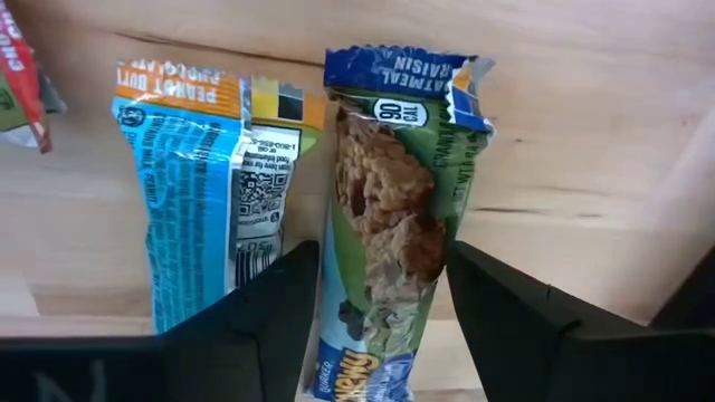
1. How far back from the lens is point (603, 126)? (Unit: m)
0.092 m or so.
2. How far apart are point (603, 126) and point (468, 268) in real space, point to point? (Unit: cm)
My estimate is 5.0 cm.
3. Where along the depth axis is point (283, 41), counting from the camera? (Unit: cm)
Maybe 7.1 cm.
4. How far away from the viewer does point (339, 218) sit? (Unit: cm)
It's 9.0 cm away.
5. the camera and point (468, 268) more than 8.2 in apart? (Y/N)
N
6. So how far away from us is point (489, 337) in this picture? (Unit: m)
Close to 0.081 m.
